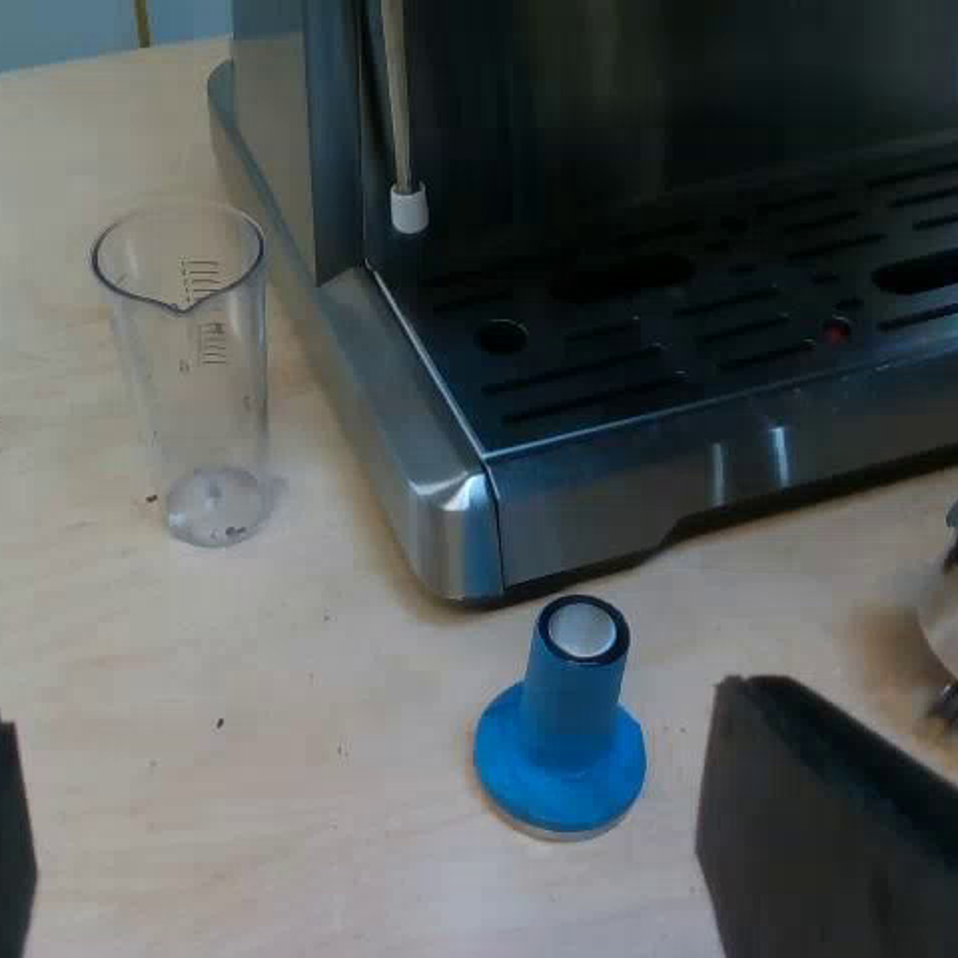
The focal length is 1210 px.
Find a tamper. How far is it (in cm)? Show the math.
Location: (561, 719)
Endpoints: (481, 716), (631, 716)
Size in the image = 631 - 481 = 150 px
Actual size: about 4.5 cm
Depth = focal length * actual size / size in the image = 1210 * 4.5 / 150 = 36.3 cm
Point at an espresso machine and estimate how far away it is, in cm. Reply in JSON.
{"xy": [621, 360], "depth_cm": 41.4}
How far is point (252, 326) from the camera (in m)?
0.373
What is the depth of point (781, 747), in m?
0.101
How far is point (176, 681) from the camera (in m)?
0.398
